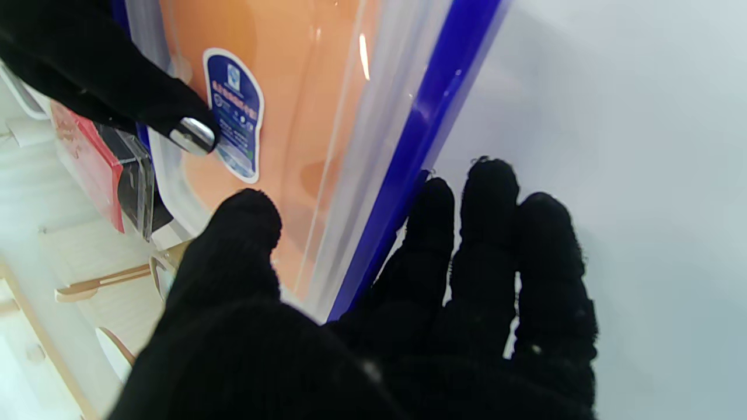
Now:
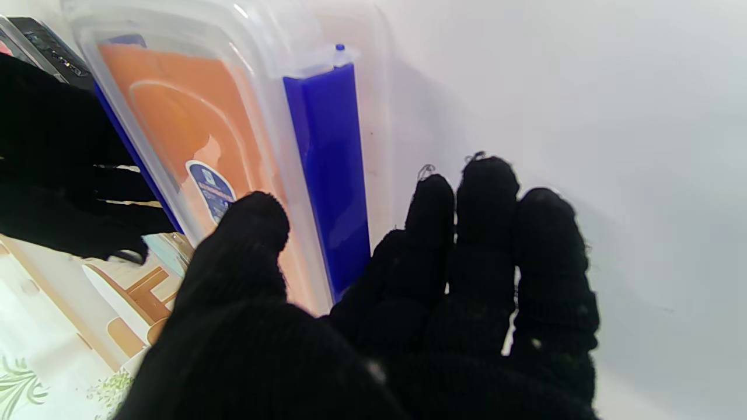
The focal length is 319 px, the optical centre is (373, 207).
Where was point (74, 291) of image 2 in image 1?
[88, 357]
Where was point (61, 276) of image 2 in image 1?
[76, 338]
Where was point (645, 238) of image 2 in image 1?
out of view
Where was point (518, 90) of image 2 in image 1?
out of view
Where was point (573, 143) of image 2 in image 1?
out of view
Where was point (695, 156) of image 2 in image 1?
out of view
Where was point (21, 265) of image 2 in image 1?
[36, 322]
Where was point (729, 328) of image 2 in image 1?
out of view
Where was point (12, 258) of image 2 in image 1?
[27, 313]
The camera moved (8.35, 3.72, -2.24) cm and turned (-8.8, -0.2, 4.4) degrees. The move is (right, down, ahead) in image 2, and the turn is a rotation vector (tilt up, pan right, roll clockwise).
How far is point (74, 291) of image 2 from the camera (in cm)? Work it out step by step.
Match in image 1: (88, 357)
Lens distortion: small
With the camera's turn undone = (88, 357) rotated by (8.8, 0.2, -4.4) degrees = (117, 320)
Shift in x = 117 - 74 = 43 px
Pixels from centre = 117 - 373 = -256 px
Depth = (focal length × move right - pixels from centre × move ahead) / shift = (319 × 8.35 - (-256) × (-2.24)) / 43 = (2663.65 - 573.44) / 43 = 2090.21 / 43 = 48.6 cm
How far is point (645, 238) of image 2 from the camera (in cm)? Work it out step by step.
Match in image 1: out of view, so can't triangulate
Depth ≈ 13.5 cm
